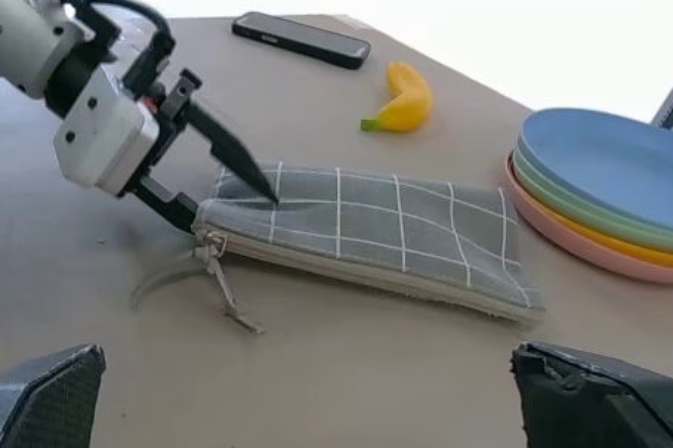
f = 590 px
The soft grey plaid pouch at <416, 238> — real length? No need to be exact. 8 inches, roughly.
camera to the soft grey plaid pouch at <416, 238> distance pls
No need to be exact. Close to 15 inches.
